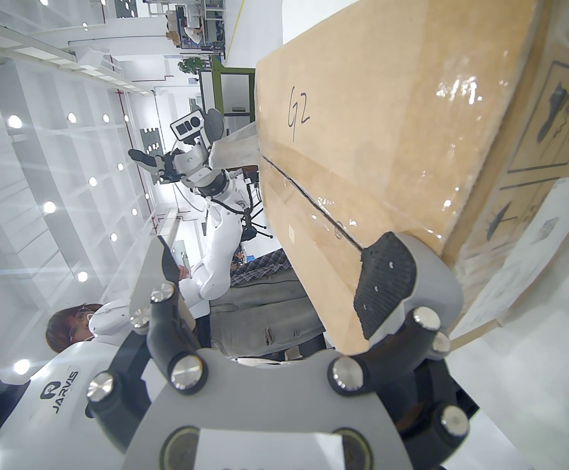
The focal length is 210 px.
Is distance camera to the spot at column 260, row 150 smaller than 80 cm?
yes

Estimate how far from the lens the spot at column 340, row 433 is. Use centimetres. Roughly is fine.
About 4 cm.

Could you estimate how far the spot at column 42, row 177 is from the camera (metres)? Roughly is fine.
Close to 3.86 m.

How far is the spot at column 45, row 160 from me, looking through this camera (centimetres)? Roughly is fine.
388 cm.

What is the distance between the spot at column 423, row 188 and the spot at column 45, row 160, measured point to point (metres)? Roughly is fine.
Roughly 6.13 m in a straight line.

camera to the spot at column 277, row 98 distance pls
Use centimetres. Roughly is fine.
Estimated at 21 cm.

